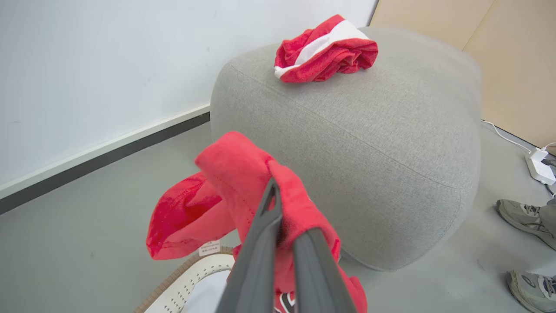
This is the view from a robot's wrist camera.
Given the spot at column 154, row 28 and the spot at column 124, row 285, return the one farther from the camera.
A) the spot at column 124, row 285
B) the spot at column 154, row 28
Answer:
B
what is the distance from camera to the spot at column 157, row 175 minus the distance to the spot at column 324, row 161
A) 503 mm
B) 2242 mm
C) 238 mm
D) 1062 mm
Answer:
C
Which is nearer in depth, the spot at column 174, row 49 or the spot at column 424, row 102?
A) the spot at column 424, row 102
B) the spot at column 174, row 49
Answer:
A
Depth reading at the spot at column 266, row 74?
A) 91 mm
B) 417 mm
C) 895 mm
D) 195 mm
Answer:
B
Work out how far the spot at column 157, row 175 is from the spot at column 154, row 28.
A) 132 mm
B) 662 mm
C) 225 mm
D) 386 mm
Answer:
D
